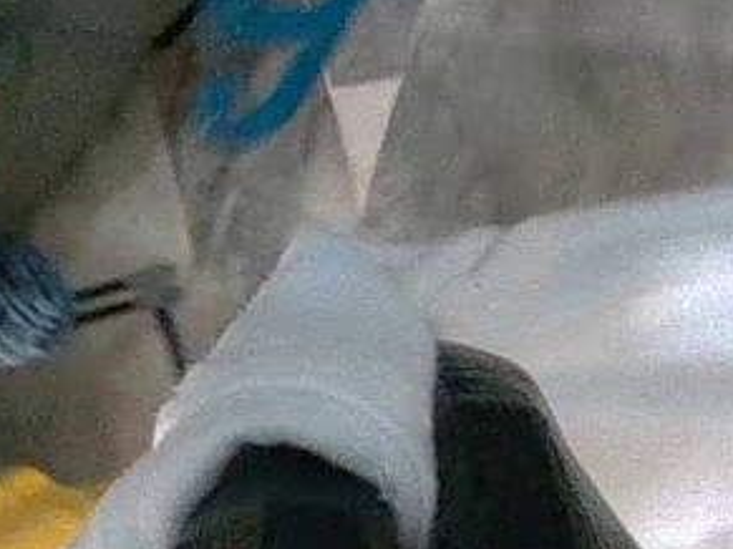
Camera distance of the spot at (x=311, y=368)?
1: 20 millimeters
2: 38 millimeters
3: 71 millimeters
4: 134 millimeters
3
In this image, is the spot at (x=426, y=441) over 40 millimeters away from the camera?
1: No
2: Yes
2
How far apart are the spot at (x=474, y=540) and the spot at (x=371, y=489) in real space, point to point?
7 millimeters
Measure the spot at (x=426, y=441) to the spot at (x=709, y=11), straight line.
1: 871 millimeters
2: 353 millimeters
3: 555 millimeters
1
